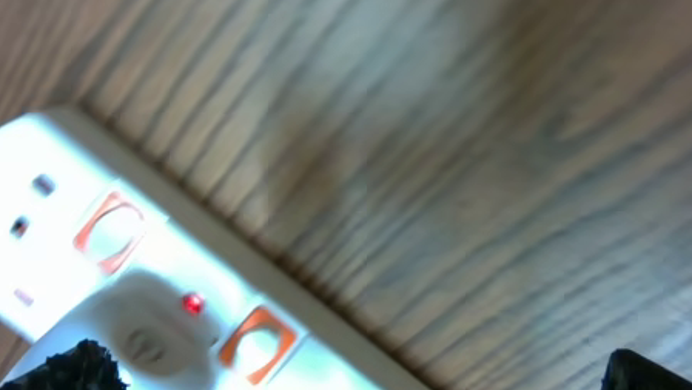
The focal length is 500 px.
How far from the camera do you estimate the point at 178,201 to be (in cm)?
15.7

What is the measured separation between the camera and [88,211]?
146 mm

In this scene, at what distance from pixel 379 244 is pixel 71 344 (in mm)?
86

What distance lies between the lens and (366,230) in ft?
0.510

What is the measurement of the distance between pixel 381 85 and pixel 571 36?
0.166ft

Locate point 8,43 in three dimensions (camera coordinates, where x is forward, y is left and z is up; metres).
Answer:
(0.160, 0.106, 0.048)

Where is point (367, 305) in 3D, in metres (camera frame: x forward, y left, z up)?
(0.164, -0.007, -0.036)

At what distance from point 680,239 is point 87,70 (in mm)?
182

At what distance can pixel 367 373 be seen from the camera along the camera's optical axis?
15.2 cm

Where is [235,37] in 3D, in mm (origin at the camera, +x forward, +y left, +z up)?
(144, 32, 45)

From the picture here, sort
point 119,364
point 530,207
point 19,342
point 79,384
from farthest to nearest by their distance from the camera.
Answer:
point 19,342 → point 530,207 → point 119,364 → point 79,384

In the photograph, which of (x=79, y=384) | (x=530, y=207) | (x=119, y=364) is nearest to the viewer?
(x=79, y=384)

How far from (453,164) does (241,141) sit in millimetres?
64

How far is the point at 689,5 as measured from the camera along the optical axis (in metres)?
0.117

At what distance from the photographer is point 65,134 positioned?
0.481 feet

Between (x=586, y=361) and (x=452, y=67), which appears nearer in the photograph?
(x=452, y=67)

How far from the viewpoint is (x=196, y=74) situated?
0.150 m

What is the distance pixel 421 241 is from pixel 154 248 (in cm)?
7.9

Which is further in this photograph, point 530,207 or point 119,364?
point 530,207

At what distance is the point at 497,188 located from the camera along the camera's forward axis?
142 millimetres

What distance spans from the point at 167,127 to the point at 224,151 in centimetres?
2.0

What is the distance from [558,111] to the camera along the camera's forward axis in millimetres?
132

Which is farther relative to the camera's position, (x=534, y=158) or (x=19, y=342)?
(x=19, y=342)
